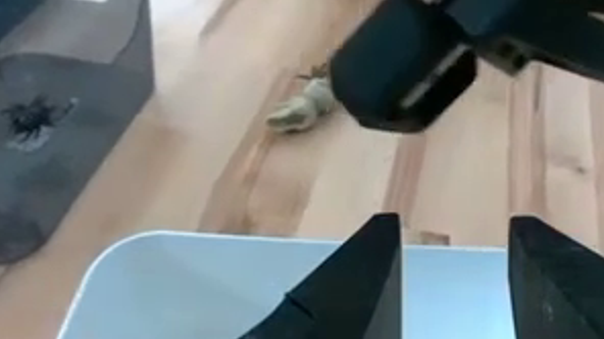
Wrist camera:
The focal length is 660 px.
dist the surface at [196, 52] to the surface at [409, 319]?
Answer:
292 millimetres
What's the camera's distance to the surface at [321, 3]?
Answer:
558 millimetres
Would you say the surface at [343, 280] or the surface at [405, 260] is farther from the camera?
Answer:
the surface at [405, 260]
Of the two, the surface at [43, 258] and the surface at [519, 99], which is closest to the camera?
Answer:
the surface at [43, 258]
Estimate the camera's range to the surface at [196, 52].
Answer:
515 millimetres
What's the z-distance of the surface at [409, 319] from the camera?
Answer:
306 millimetres
